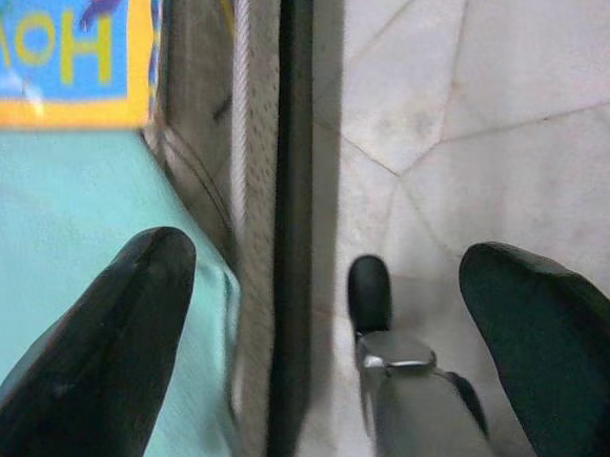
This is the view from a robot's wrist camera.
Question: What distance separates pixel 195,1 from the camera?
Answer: ~0.247 meters

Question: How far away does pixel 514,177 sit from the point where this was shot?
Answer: ~0.595 meters

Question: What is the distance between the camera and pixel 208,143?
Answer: ~0.265 meters

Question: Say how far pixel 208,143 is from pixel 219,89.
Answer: ~0.036 meters

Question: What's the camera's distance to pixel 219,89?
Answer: ~0.271 meters

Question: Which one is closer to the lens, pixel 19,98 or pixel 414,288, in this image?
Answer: pixel 19,98

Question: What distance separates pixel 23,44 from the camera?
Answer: ~0.237 meters

